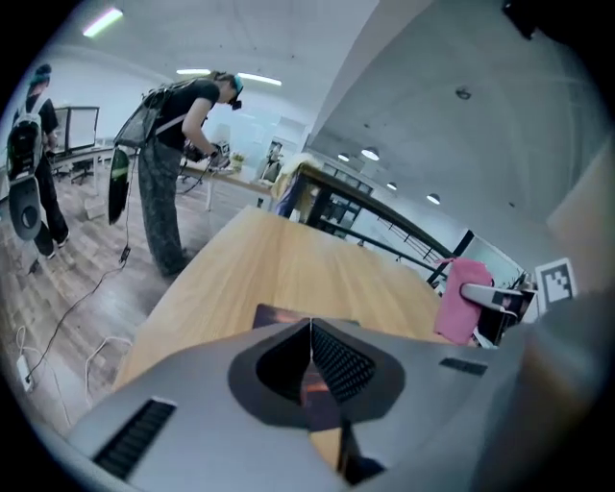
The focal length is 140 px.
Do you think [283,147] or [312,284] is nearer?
[312,284]

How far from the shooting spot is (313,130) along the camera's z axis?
3.440m

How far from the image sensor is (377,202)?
2.436ft

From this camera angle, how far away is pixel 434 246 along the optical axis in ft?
3.034

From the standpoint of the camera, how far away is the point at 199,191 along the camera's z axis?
91.01 inches

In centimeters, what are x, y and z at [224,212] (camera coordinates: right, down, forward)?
(-131.9, -52.3, 206.5)

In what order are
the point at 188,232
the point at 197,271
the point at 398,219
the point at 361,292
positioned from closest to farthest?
the point at 197,271 → the point at 361,292 → the point at 398,219 → the point at 188,232

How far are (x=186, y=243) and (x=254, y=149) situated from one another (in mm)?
4031

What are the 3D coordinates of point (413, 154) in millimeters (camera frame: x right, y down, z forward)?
(3269, -2841, 3421)

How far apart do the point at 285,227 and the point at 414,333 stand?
1.897ft

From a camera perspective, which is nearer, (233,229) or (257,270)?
(257,270)

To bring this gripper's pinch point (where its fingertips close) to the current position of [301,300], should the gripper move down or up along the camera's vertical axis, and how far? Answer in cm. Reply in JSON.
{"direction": "down", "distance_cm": 6.4}

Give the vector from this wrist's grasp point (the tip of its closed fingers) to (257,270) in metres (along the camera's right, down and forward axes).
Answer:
(-0.124, 0.003, 0.207)

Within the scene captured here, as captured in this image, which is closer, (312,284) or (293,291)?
(293,291)

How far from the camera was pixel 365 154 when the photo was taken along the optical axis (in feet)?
11.261

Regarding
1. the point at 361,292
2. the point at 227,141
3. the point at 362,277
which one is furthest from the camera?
the point at 227,141

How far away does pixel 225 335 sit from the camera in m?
0.175

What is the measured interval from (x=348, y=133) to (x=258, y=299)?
19.227ft

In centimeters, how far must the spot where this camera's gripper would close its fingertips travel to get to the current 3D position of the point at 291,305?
18.5

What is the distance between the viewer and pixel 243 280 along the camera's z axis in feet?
0.912

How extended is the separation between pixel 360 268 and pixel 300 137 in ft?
16.485

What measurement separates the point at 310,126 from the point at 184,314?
17.229 ft

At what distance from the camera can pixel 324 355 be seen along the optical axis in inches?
3.16

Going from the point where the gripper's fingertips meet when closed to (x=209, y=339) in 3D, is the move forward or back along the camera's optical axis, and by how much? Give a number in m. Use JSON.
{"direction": "forward", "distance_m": 0.049}

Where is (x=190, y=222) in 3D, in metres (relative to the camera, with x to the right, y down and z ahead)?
(-1.497, -0.300, 1.537)

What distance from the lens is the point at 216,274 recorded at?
0.256 meters

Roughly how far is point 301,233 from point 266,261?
0.258 metres
